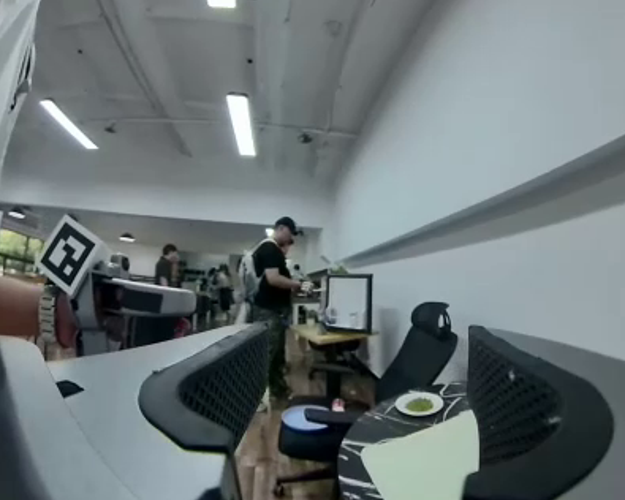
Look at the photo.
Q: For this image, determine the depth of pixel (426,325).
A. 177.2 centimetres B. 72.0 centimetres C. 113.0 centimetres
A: C.
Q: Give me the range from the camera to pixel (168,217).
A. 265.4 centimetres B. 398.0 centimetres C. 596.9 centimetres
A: B.
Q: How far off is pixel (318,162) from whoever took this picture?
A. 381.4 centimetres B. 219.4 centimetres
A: A.
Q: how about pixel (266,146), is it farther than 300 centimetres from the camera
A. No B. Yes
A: B.
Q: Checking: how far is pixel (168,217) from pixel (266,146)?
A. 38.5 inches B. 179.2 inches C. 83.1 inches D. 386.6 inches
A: C.
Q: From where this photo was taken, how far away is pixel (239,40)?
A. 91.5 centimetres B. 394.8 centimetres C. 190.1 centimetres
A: C.
